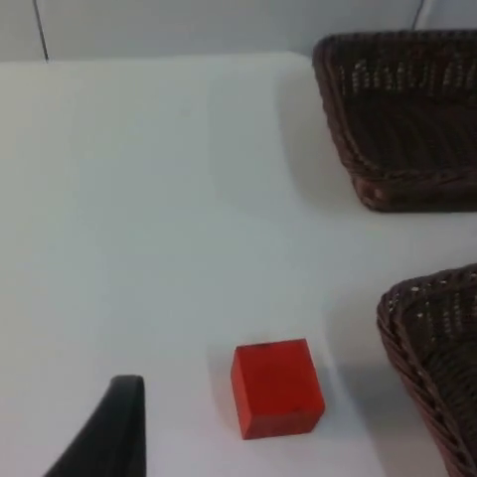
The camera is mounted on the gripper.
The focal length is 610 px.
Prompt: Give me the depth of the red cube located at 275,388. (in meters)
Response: 0.391 m.

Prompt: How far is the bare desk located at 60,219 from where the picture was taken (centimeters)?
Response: 53.6 cm.

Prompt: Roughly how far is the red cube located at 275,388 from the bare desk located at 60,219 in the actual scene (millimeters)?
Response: 247 mm.

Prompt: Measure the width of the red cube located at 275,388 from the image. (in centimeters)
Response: 5.9 cm.

